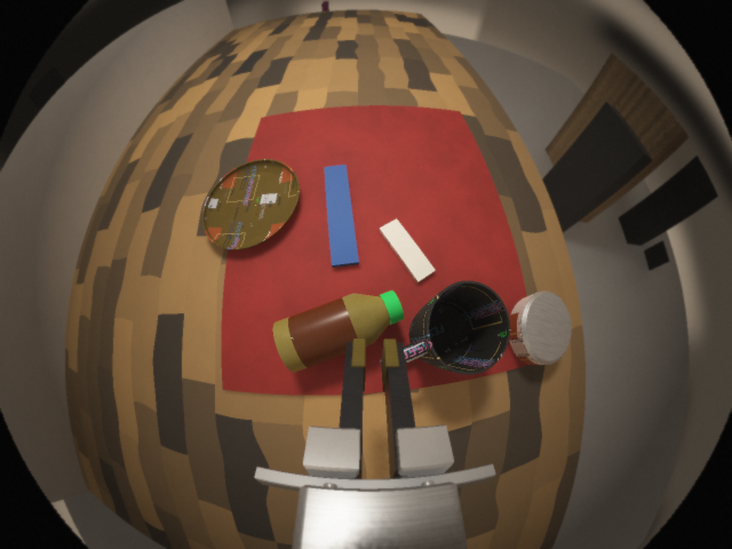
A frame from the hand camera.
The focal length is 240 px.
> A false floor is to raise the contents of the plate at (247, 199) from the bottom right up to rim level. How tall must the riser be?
1.0 cm
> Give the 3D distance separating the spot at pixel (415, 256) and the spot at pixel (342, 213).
9.9 cm
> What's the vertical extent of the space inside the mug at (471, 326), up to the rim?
7.6 cm
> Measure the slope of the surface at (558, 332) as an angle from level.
0°
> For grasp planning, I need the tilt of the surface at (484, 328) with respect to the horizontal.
88°
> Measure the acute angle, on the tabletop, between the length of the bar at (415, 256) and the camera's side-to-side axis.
57°
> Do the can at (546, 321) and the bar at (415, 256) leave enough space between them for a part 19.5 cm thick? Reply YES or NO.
NO
